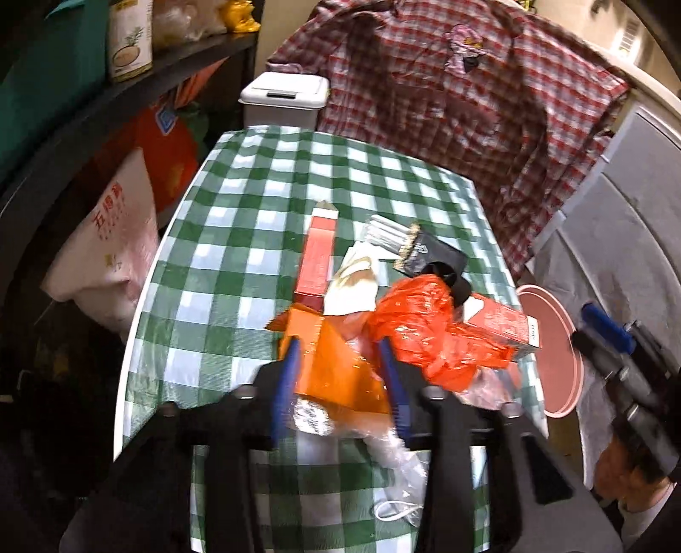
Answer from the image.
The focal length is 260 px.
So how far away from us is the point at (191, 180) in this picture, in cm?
48.4 cm
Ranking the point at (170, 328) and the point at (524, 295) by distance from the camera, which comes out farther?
the point at (524, 295)
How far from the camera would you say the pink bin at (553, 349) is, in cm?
40.6 cm
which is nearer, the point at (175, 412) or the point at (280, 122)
the point at (175, 412)
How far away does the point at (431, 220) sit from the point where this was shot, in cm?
35.9 cm
